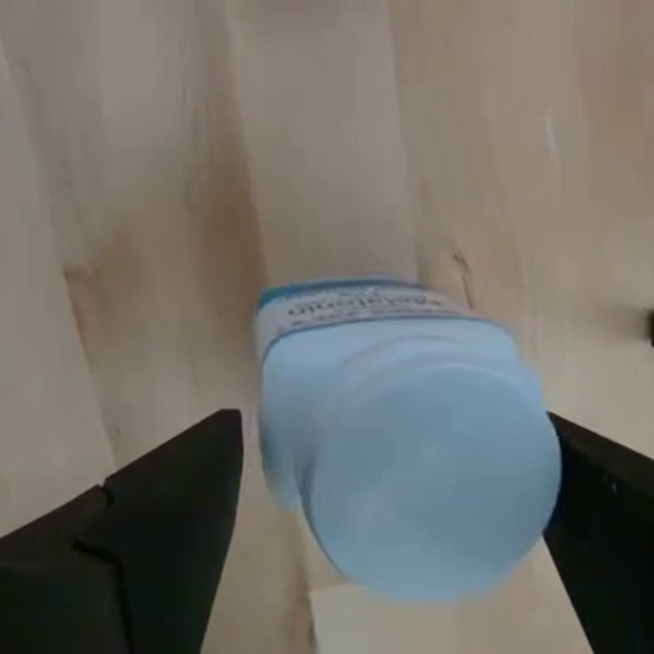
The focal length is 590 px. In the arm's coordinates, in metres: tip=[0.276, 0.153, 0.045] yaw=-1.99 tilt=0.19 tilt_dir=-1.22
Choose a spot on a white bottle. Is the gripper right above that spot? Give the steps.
White bottle: at (413, 445)
Where the gripper would land: (389, 430)
Offset right in the image ≈ -0.002 m
Offset up in the image ≈ 0.007 m (measured in the arm's xy plane; from this camera angle, the point appears below the landing spot)
Image right, in the arm's axes = (cos(yaw), sin(yaw)) = (cos(-1.99), sin(-1.99)) = (-0.407, -0.913)
Image up, in the arm's axes = (-sin(yaw), cos(yaw)) = (0.913, -0.407)
Move = offset right × image right + offset up × image up = -0.002 × (-0.407, -0.913) + 0.007 × (0.913, -0.407) = (0.007, -0.001) m
New position = tip + move = (0.276, 0.153) + (0.007, -0.001) = (0.283, 0.152) m
Distance to move = √(0.007² + (-0.001)²) = 0.007 m
Lined up (within 0.02 m)? 0.007 < 0.02, so yes
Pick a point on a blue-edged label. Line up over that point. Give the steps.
Blue-edged label: at (298, 307)
Where the gripper would land: (389, 430)
Offset right in the image ≈ -0.015 m
Offset up in the image ≈ 0.019 m
Image right, in the arm's axes = (cos(yaw), sin(yaw)) = (cos(-1.99), sin(-1.99)) = (-0.407, -0.913)
Image up, in the arm's axes = (-sin(yaw), cos(yaw)) = (0.913, -0.407)
Move = offset right × image right + offset up × image up = -0.015 × (-0.407, -0.913) + 0.019 × (0.913, -0.407) = (0.023, 0.006) m
New position = tip + move = (0.276, 0.153) + (0.023, 0.006) = (0.299, 0.159) m
Distance to move = √(0.023² + 0.006²) = 0.024 m
Already lined up (within 0.02 m)? 0.024 ≥ 0.02, so no
